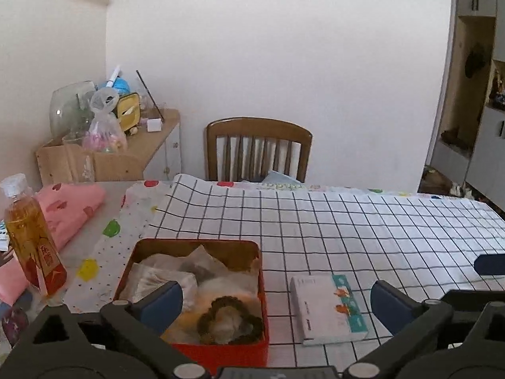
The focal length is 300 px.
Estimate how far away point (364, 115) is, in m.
1.329
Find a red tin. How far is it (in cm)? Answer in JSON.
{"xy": [224, 352], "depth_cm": 27.3}
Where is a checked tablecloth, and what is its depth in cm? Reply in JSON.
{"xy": [359, 226], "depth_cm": 60.3}
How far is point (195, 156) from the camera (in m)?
1.331
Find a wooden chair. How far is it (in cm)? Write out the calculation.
Pixel: (258, 148)
Opposite edges: (205, 149), (310, 150)
Apparent span = sqrt((310 - 205)**2 + (150 - 149)**2) = 105 px
Real span ~ 45.2 cm
Depth = focal length * real span / apparent span = 300 * 45.2 / 105 = 129.1 cm
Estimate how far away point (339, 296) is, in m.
0.397
